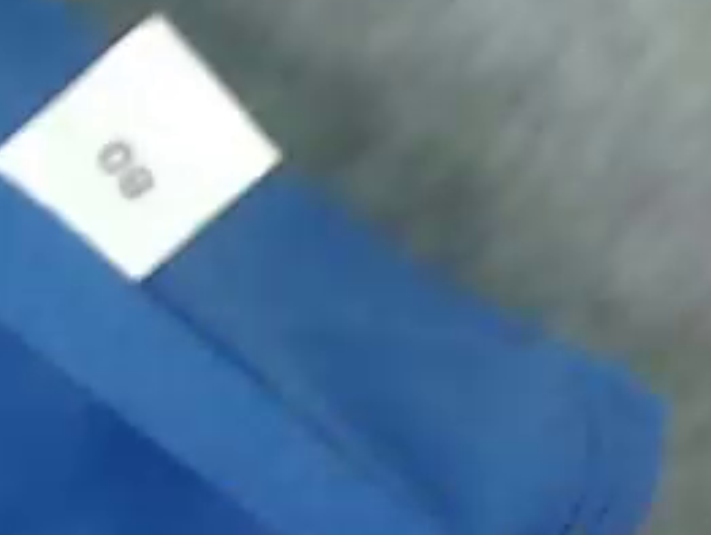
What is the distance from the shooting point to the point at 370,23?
0.236 metres

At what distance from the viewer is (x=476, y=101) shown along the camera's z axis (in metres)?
0.240

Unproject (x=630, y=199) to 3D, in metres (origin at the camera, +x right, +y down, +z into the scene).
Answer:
(0.055, -0.014, 0.246)

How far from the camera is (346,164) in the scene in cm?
23.4

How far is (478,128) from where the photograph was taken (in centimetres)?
23.9

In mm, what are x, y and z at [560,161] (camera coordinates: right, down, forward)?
(40, -21, 243)

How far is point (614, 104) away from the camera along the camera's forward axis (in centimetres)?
24.6

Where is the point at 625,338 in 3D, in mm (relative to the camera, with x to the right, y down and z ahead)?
(54, 14, 245)

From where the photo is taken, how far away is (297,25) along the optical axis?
23.3 centimetres

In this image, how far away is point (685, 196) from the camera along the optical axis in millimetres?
248

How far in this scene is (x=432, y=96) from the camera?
238mm

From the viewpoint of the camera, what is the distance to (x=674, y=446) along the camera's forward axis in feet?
0.807
